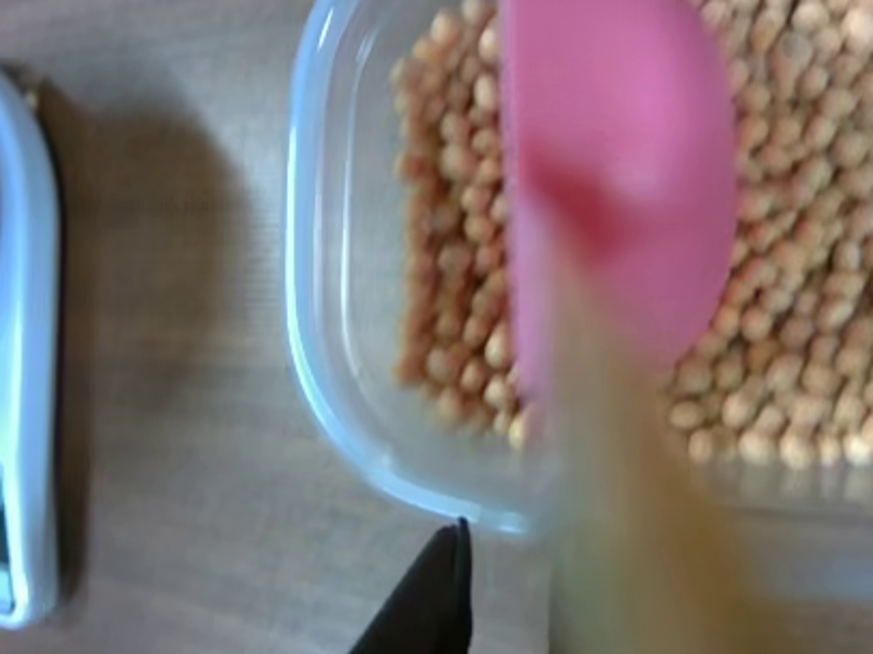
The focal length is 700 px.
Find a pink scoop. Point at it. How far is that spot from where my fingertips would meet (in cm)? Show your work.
Where the fingertips would meet: pixel (510, 561), depth ≈ 9.5 cm
Pink scoop: pixel (616, 80), depth ≈ 11.7 cm
Forward = object depth - fingertip depth = 11.7 - 9.5 = 2.2 cm
Right of the fingertips ≈ 1.8 cm
Down from the fingertips ≈ -7.3 cm
Straight-line distance = sqrt(forward^2 + right^2 + down^2) = sqrt(2.2^2 + 1.8^2 + (-7.3)^2) = 7.8 cm
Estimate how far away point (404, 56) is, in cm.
14.1
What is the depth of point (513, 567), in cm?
19.2
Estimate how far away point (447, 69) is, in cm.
14.2
